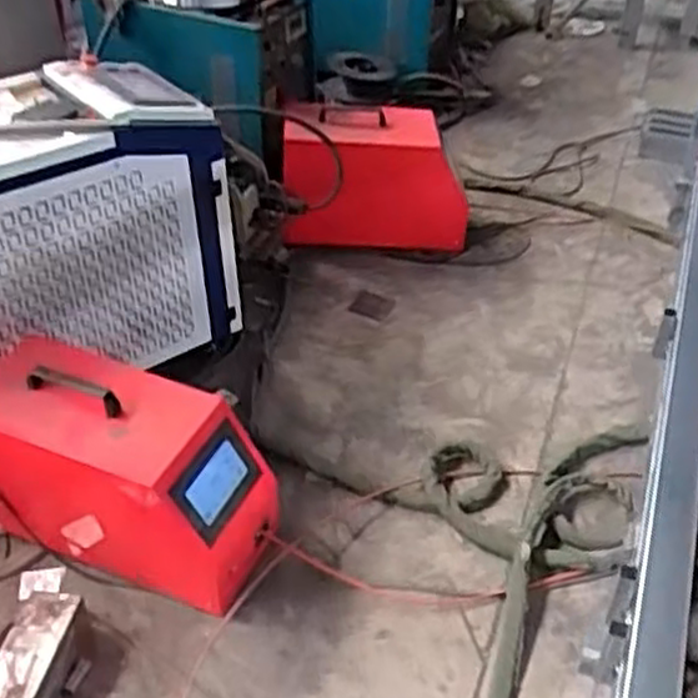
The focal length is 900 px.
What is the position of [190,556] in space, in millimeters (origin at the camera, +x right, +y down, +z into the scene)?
(-332, 436, 1896)

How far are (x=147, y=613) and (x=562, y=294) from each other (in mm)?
1479

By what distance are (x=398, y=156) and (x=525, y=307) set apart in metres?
0.573

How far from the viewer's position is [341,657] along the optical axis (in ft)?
5.625

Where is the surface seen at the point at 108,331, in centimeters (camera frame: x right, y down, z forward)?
(-56.3, -3.9, 215.9)

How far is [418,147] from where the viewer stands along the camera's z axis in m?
2.624

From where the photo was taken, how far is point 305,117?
2609mm

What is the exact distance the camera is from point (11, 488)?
76.20 inches

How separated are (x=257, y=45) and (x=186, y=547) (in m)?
1.451

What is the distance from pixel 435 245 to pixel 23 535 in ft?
4.914

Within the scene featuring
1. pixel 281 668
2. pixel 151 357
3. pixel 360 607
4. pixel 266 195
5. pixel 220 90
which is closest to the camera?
pixel 281 668

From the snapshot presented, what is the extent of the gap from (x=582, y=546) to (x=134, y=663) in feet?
3.081

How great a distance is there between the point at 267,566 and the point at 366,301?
3.302ft

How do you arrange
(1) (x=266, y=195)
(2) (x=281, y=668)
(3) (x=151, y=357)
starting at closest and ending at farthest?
(2) (x=281, y=668), (3) (x=151, y=357), (1) (x=266, y=195)

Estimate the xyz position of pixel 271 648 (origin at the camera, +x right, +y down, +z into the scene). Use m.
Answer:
(-0.148, 0.573, 1.706)

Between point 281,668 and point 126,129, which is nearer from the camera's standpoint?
point 281,668

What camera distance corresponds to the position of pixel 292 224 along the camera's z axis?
9.024 feet

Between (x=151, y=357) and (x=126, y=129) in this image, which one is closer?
(x=126, y=129)

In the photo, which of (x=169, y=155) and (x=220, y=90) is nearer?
(x=169, y=155)

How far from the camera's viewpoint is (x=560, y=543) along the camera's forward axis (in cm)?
191.0

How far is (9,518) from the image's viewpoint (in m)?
1.966

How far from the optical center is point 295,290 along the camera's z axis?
105.09 inches

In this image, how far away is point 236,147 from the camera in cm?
243.3
